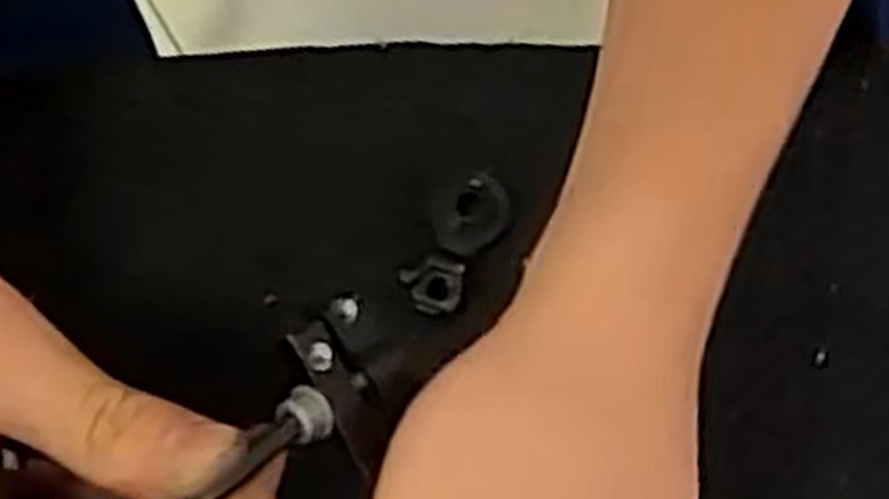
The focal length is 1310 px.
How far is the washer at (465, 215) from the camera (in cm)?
37.4
